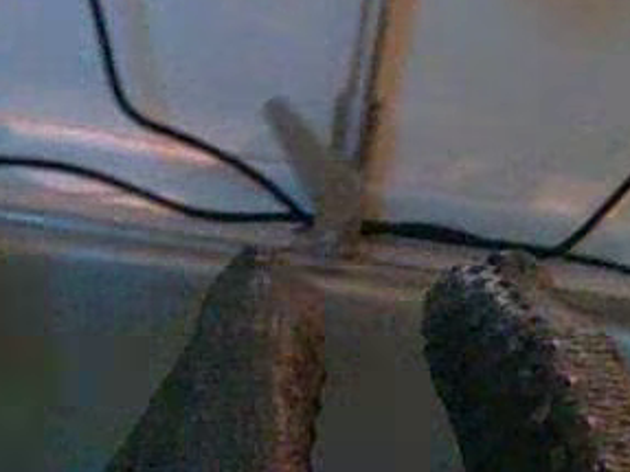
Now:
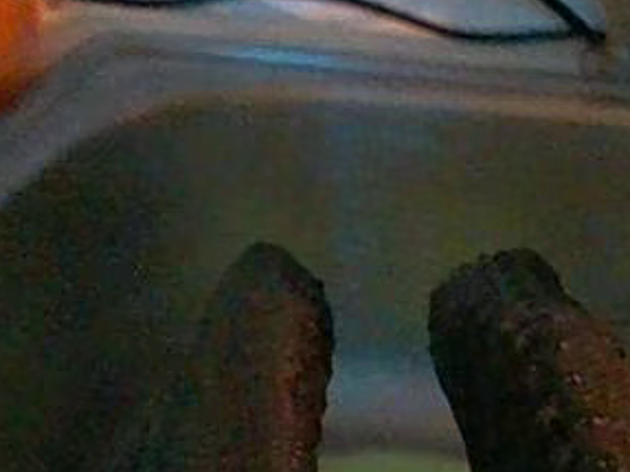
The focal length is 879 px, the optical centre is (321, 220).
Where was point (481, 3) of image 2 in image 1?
[211, 185]
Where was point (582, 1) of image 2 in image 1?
[295, 190]
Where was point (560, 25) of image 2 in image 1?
[278, 208]
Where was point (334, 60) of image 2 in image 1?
[69, 221]
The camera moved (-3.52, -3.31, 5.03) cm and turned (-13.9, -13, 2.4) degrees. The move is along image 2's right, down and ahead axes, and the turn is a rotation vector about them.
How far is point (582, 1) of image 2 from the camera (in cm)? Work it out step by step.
Same point in image 1: (295, 190)
Lens distortion: small
Corrected for the turn = (295, 190) rotated by (13.9, 13, -2.4) degrees = (495, -36)
Shift in x = 495 − 582 = -87 px
Pixels from centre = 495 − 321 = 174 px
Depth = (focal length × move right − pixels from centre × move ahead) / shift = (879 × (-3.52) − 174 × 5.03) / (-87) = (-3094.08 − 875.22) / (-87) = -3969.3 / (-87) = 45.6 cm
